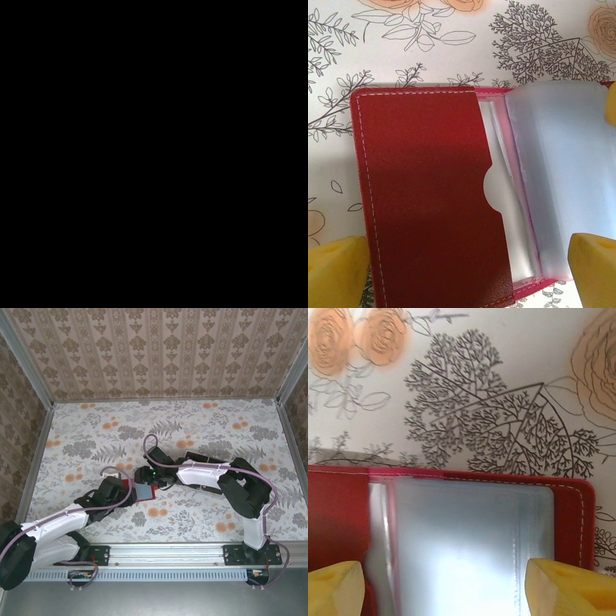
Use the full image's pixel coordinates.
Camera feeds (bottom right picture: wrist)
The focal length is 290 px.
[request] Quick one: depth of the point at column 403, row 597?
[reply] 0.142 m
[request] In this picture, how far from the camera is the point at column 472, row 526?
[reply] 0.116 m
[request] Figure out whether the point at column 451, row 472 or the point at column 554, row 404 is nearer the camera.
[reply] The point at column 554, row 404
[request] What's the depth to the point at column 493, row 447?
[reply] 0.115 m
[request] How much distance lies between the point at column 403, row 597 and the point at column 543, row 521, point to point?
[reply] 0.083 m
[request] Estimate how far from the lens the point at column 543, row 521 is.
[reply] 0.104 m
